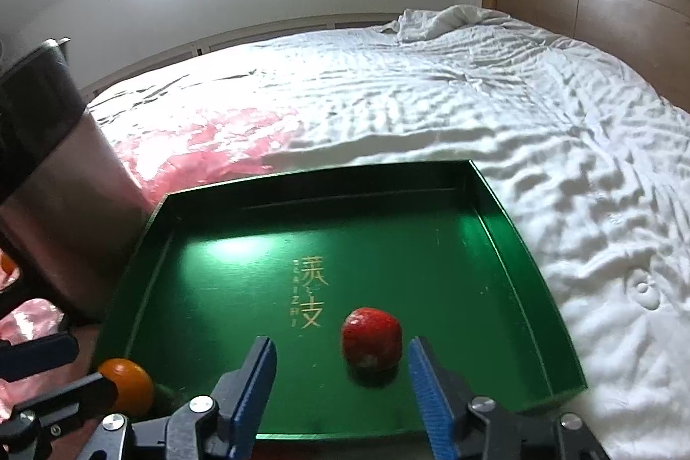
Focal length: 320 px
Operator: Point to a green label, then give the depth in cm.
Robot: not in view
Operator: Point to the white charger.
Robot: not in the image
